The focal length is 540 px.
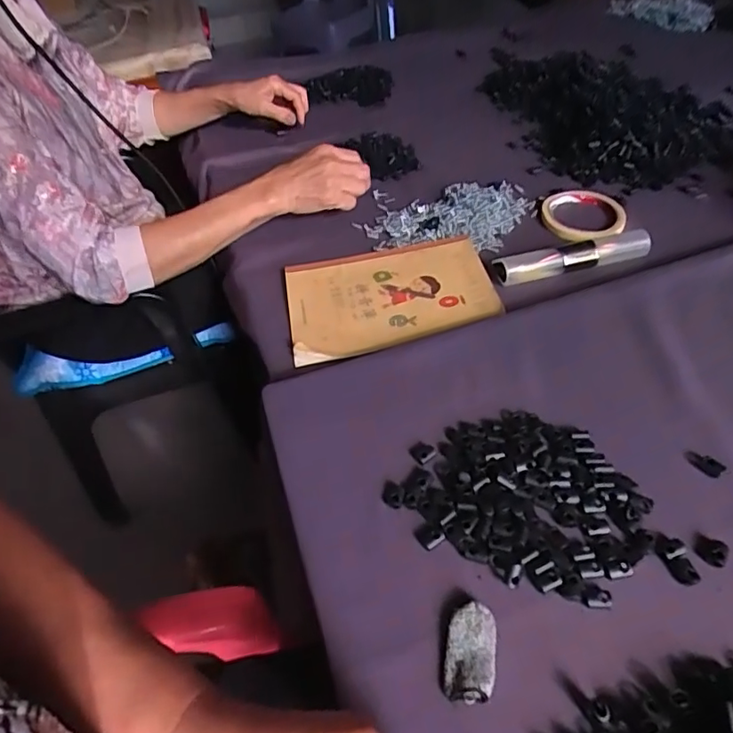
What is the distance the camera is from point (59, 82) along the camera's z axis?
0.712m

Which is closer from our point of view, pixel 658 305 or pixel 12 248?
pixel 658 305

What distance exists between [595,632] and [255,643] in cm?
24.2

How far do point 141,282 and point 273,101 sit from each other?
418mm

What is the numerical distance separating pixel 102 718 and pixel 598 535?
0.293m

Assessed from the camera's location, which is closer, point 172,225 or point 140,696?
point 140,696

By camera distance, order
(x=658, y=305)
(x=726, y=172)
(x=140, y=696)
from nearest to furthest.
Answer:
1. (x=140, y=696)
2. (x=658, y=305)
3. (x=726, y=172)

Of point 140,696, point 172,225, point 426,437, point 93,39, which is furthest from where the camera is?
point 93,39

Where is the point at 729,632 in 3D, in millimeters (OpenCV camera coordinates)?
(208, 152, 312)

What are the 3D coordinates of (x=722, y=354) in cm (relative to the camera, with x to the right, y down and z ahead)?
(29.7, -1.0, 45.5)

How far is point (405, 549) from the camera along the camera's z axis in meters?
0.365

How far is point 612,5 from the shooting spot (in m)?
1.221

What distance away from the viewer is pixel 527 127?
2.694 feet

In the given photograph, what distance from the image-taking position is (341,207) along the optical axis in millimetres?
667

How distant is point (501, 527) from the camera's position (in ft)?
1.175

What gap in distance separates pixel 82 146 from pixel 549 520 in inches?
28.15

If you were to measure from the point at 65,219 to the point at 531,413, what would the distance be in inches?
19.90

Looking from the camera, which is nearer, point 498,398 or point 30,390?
point 498,398

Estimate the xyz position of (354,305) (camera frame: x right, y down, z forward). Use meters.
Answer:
(-0.012, -0.063, 0.567)

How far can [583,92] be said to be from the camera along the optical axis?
807mm

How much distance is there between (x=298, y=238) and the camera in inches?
26.91

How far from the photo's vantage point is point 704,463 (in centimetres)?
38.0

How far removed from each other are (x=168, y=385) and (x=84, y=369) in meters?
0.123
